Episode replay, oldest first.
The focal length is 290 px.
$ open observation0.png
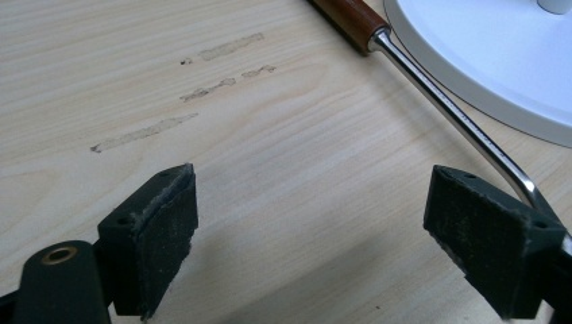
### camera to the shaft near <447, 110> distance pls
5.6 inches.

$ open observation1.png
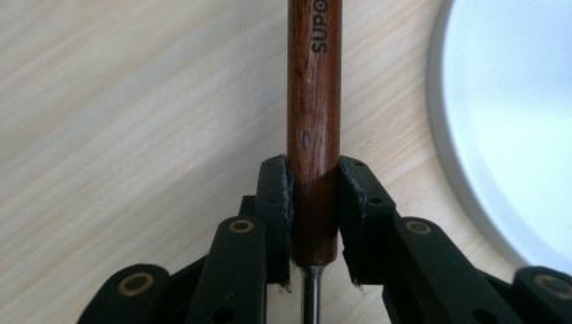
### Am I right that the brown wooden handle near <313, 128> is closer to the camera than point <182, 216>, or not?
Yes.

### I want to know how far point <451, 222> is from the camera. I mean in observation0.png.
3.2 inches.

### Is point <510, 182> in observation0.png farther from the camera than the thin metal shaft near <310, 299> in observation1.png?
Yes.

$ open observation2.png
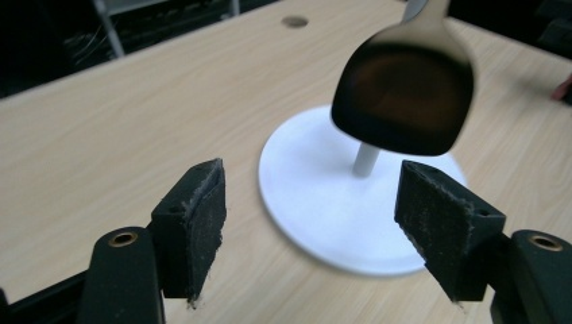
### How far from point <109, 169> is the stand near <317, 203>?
8.5 inches.

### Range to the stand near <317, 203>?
10.6 inches.

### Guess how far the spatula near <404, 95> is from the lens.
7.5 inches.

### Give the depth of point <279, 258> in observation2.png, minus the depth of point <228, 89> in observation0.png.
3.7 inches.

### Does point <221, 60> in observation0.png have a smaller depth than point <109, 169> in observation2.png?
Yes.

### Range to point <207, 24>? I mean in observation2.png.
76.5 inches.

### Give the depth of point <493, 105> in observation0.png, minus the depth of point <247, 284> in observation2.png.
-3.3 inches.

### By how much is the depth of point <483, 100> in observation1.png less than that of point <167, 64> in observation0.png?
1.2 inches.

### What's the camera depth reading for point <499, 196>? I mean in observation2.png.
11.7 inches.

